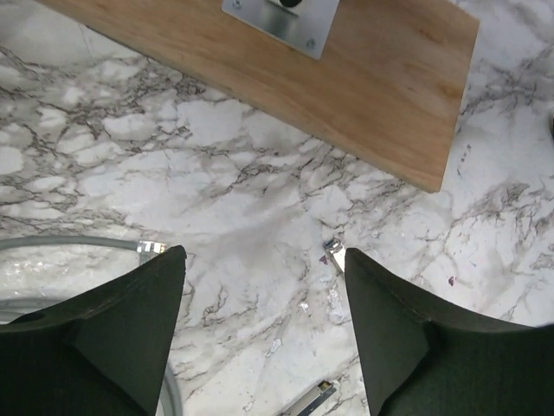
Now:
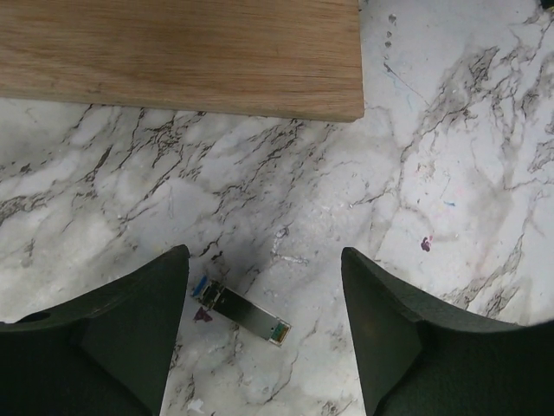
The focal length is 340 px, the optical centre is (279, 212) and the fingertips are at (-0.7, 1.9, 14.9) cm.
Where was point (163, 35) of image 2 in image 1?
[358, 117]
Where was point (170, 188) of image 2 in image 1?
[331, 189]
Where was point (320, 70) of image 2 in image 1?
[423, 160]
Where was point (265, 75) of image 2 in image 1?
[396, 152]
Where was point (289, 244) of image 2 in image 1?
[377, 243]
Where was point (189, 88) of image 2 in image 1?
[360, 145]
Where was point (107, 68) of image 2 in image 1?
[331, 124]
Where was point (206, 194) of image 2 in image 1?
[346, 199]
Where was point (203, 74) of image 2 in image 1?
[369, 141]
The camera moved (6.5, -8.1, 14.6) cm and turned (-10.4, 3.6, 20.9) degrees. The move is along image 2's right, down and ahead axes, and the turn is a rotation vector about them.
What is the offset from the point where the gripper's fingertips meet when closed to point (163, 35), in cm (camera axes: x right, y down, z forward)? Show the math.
Same point in image 1: (358, 117)
Lens distortion: small
Without the rotation = (358, 117) rotated by (10.4, -3.6, -20.9) degrees = (288, 28)
Disparity in x = 288 - 163 = 125 px
Pixels from centre = 288 - 279 = 9 px
Depth = (focal length * move right - pixels from centre * move ahead) / disparity = (340 * 6.5 - 9 * 14.6) / 125 = (2210 - 131.4) / 125 = 2078.6 / 125 = 16.6 cm
Right of the camera = (x - centre x) * depth / focal length = (163 - 279) * 16.6 / 340 = -5.7 cm
Down from the camera = (y - centre y) * depth / focal length = (35 - 212) * 16.6 / 340 = -8.6 cm
From the fingertips = (right, down, depth) - fingertips = (-5.7, -8.6, 16.6) - (-0.7, 1.9, 14.9) = (-5.0, -10.5, 1.7) cm
Between the fingers? no
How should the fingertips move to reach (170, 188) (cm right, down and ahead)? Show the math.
Same point in image 1: (331, 189)
Lens distortion: small
Without the rotation = (331, 189) rotated by (10.4, -3.6, -20.9) degrees = (288, 113)
Disparity in x = 288 - 170 = 118 px
Pixels from centre = 288 - 279 = 9 px
Depth = (focal length * move right - pixels from centre * move ahead) / disparity = (340 * 6.5 - 9 * 14.6) / 118 = (2210 - 131.4) / 118 = 2078.6 / 118 = 17.6 cm
Right of the camera = (x - centre x) * depth / focal length = (170 - 279) * 17.6 / 340 = -5.6 cm
Down from the camera = (y - centre y) * depth / focal length = (188 - 212) * 17.6 / 340 = -1.2 cm
From the fingertips = (right, down, depth) - fingertips = (-5.6, -1.2, 17.6) - (-0.7, 1.9, 14.9) = (-4.9, -3.1, 2.7) cm
Between the fingers? no
